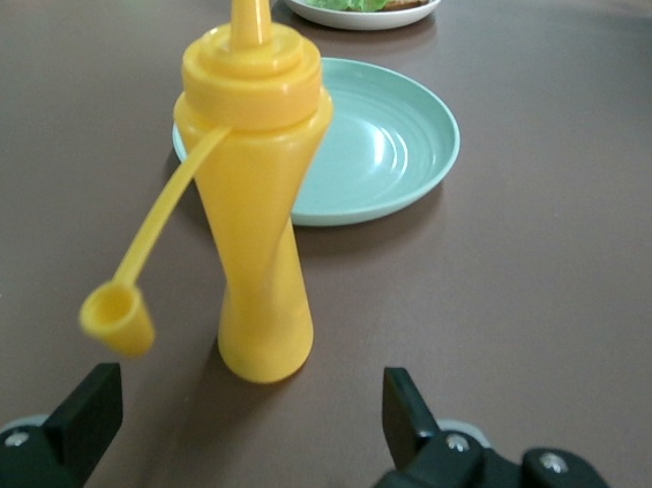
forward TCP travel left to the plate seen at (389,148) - 6.9 inches
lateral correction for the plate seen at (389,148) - Right
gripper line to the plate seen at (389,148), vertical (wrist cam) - Up by 3.4 inches
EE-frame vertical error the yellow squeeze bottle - Up by 3.7 inches
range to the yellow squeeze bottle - 4.2 inches
